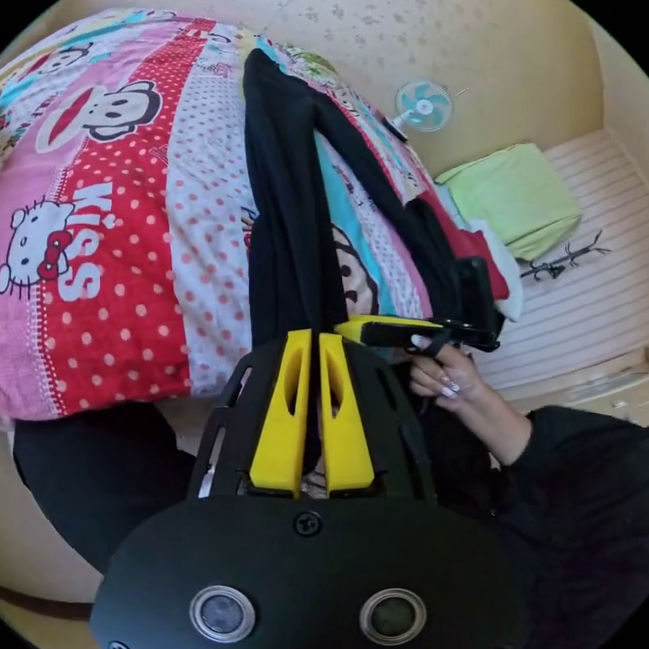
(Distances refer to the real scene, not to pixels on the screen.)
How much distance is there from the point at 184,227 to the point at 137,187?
64 mm

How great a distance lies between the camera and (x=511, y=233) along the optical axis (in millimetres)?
1532

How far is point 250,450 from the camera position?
6.5 centimetres

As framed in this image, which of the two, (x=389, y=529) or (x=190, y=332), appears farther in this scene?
(x=190, y=332)

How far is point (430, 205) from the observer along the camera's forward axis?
0.633 m

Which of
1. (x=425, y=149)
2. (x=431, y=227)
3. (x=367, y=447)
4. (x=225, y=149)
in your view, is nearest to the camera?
(x=367, y=447)

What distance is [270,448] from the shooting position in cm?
6.6

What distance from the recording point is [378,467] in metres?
0.062

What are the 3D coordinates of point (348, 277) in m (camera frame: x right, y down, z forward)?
(0.034, -0.066, 0.328)

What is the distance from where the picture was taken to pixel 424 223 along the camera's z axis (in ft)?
2.096

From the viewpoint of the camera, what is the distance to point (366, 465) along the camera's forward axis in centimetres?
6.3

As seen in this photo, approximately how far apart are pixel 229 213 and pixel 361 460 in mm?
255

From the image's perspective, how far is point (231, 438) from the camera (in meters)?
0.067

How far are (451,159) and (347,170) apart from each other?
2000mm

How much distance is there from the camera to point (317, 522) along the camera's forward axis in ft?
0.144

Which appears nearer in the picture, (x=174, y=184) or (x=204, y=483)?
(x=204, y=483)

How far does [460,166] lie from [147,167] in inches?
96.85

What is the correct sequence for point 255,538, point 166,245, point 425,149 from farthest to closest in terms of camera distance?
1. point 425,149
2. point 166,245
3. point 255,538

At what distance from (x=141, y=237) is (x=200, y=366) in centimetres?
12.1

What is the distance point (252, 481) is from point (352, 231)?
0.402 meters

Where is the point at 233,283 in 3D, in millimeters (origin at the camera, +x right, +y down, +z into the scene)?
(-85, -39, 211)

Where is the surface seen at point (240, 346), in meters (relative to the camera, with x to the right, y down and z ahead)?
(-0.077, 0.020, 0.210)

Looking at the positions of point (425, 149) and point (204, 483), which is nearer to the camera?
point (204, 483)
